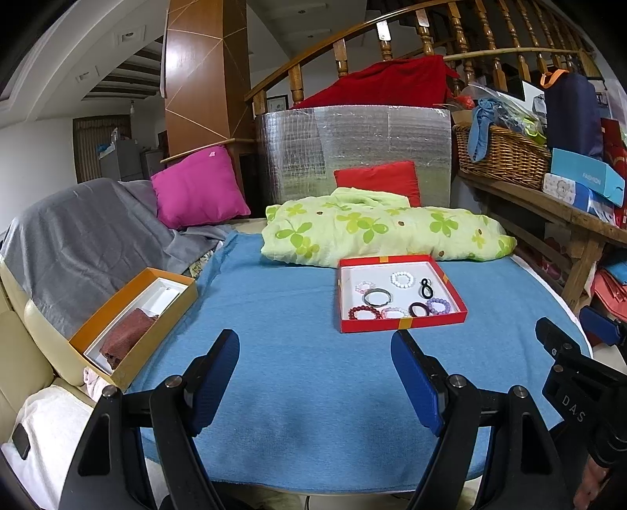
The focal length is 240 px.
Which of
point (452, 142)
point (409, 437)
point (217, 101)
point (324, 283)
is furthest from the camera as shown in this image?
point (452, 142)

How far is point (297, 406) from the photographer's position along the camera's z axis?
0.324 metres

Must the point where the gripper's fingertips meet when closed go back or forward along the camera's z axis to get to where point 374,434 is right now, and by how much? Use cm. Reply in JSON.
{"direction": "forward", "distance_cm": 14.1}

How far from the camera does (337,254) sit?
2.183 feet

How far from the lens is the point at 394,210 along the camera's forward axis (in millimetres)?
713

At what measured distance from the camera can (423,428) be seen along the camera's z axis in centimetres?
26.4

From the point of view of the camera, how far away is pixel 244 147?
1062 mm

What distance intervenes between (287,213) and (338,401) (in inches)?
23.28

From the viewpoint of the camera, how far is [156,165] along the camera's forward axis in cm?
361.1

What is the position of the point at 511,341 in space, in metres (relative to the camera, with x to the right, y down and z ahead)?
(0.394, 0.144, 0.341)

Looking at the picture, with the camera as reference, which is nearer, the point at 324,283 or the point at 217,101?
the point at 324,283

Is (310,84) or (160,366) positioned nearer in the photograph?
(160,366)

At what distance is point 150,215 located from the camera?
75.0 centimetres

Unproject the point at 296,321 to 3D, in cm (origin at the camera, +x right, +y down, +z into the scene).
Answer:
(-3.4, 11.0, 49.4)

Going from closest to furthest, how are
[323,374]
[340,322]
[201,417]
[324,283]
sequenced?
[201,417]
[323,374]
[340,322]
[324,283]

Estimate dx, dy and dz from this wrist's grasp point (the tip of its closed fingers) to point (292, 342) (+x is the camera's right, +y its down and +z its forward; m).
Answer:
(-0.040, 0.104, 0.310)

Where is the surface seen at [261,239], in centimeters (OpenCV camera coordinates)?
(-17.8, -10.2, 81.9)

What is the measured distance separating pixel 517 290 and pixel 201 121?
139.8cm

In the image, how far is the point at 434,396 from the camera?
0.219 ft

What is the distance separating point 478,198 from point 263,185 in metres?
1.210

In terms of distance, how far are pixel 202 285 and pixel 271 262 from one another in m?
0.233

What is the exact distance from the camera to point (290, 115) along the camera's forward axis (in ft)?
3.359

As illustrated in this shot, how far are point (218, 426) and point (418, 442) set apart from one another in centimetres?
30.1

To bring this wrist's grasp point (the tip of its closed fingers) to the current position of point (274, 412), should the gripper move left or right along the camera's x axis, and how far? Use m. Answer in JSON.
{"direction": "left", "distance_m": 0.060}

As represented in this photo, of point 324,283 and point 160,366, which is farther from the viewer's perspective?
point 324,283

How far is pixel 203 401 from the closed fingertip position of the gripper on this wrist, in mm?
73

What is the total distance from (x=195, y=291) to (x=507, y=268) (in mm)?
936
